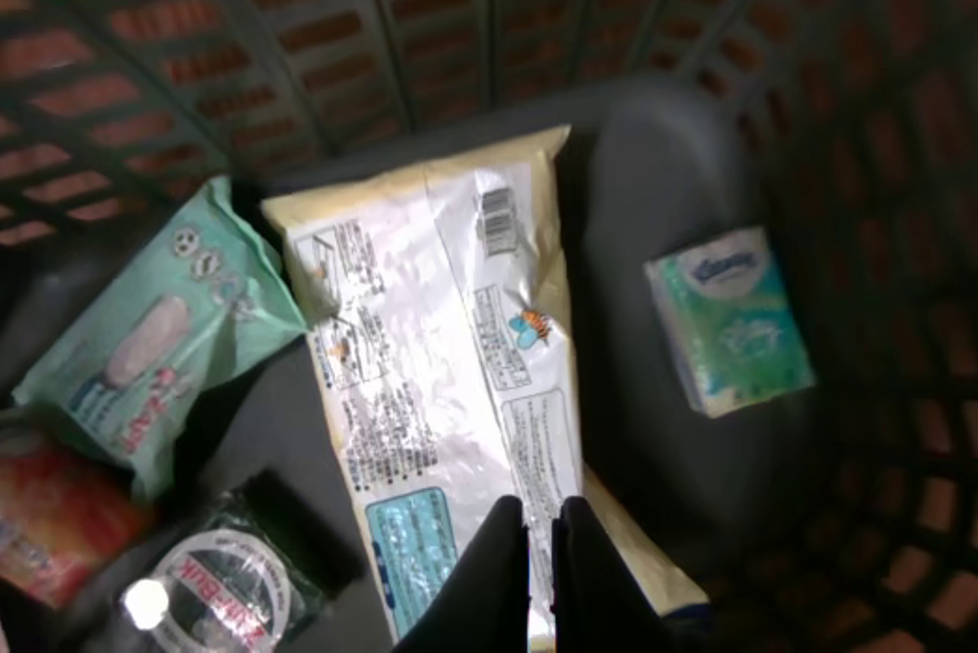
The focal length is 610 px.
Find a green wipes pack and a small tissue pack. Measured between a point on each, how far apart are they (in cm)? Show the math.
Green wipes pack: at (169, 335), depth ≈ 22.8 cm
Small tissue pack: at (730, 324), depth ≈ 25.8 cm
Gap in the image plane ≈ 22.1 cm
Depth gap = 25.8 − 22.8 = 3.0 cm
Total distance = √(gap in the image plane² + depth gap²) = √(22.1² + 3.0²) = 22.3 cm
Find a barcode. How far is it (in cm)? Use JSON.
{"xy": [500, 217], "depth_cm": 23.6}
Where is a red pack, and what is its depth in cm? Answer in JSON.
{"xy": [10, 513], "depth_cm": 20.7}
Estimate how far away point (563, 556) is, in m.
0.08
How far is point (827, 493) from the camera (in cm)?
27.0
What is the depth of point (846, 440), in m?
0.27
